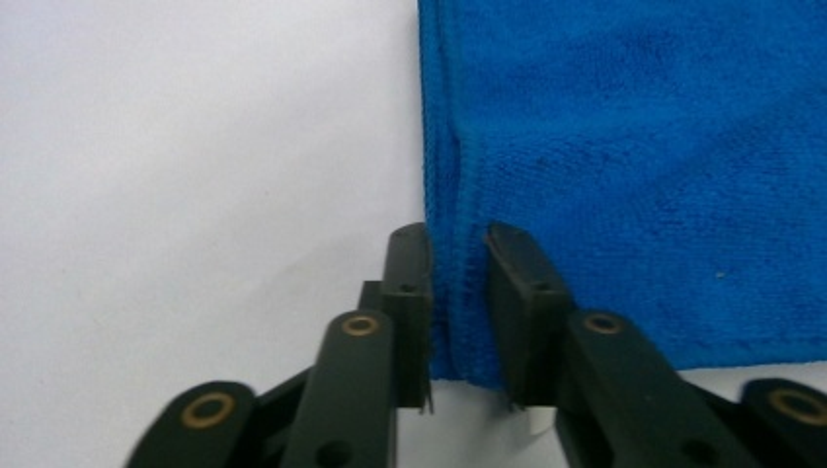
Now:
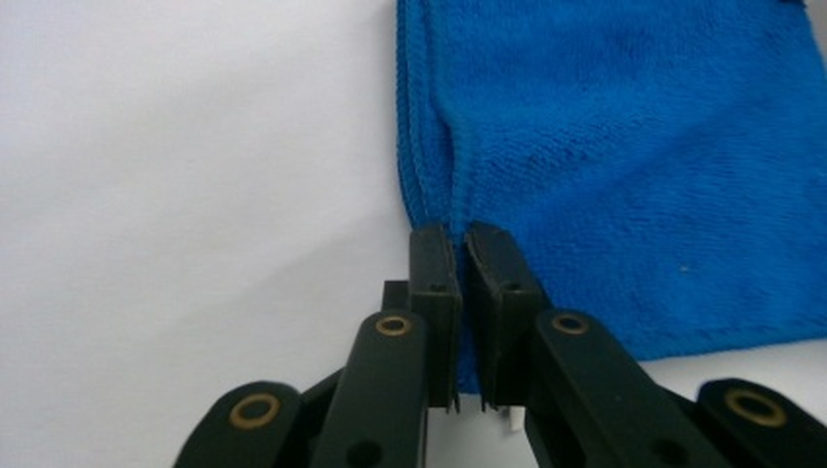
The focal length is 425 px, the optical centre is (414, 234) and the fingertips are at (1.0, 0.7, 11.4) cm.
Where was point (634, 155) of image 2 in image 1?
[672, 154]
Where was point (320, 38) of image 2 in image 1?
[360, 62]
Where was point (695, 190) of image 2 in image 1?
[739, 190]
